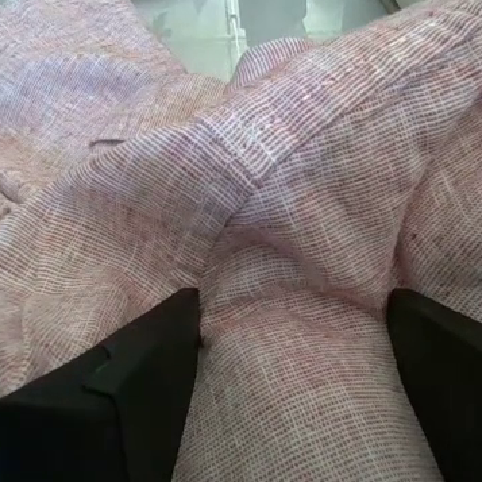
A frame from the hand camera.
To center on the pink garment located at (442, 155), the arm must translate right.
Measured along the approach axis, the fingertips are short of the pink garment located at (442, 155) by 0.3 in.
